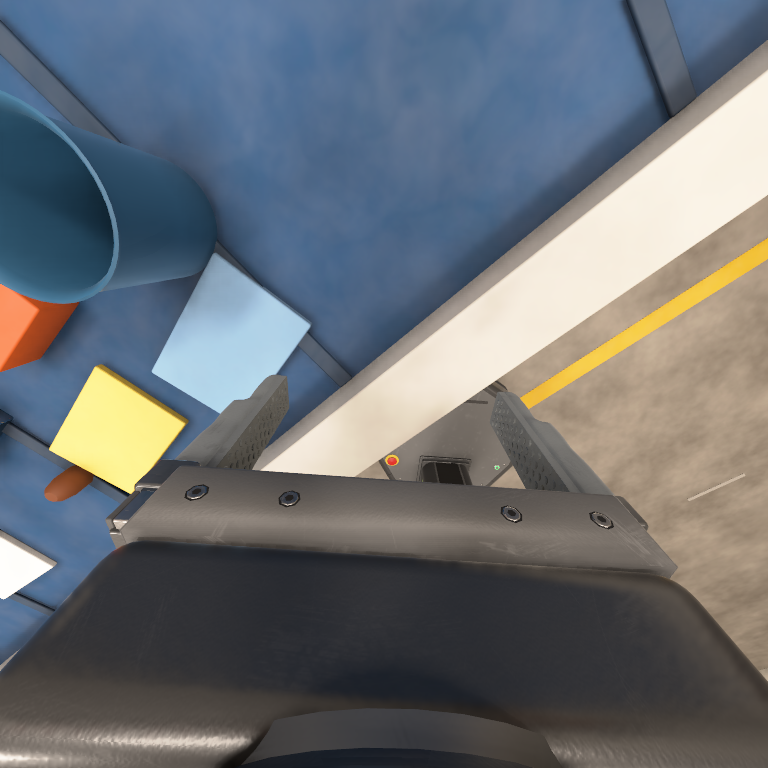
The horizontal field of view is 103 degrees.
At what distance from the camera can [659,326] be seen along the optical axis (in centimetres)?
110.4

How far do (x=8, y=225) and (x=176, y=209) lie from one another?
82 mm

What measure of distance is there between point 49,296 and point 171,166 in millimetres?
112

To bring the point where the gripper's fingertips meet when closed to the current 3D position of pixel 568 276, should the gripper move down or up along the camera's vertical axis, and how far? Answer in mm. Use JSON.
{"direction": "up", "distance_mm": 78}

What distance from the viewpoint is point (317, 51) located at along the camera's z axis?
187 mm

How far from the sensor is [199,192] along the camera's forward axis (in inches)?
8.32

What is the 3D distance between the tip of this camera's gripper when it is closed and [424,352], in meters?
0.07

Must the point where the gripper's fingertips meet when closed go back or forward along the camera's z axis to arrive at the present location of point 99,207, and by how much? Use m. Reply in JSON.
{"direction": "forward", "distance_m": 0.050}

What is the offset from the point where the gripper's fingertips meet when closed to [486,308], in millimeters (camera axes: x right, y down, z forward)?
(65, -59, 40)

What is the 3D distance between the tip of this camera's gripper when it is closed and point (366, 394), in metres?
0.07

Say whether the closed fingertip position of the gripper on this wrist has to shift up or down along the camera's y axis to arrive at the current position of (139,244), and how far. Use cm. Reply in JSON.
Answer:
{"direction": "up", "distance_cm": 8.2}

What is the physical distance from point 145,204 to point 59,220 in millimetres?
82

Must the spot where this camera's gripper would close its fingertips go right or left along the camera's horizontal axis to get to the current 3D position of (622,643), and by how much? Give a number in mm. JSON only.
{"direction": "right", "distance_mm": 33}

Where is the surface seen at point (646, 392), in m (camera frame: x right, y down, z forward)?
(1.065, 0.034, 1.223)

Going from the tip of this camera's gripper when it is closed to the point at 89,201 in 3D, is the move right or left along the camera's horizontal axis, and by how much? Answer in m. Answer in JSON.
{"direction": "left", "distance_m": 0.205}

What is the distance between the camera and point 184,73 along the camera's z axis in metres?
0.19

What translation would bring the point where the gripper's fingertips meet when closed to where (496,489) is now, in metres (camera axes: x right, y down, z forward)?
(0.024, 0.018, -0.088)

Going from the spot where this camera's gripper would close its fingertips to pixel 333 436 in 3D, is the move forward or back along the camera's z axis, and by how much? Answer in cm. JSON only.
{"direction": "forward", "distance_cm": 8.6}

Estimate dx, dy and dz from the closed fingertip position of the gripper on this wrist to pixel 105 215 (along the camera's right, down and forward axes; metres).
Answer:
(-0.207, -0.131, 0.056)

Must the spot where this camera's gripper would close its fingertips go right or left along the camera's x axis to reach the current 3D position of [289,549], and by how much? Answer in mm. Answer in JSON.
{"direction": "left", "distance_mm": 23}
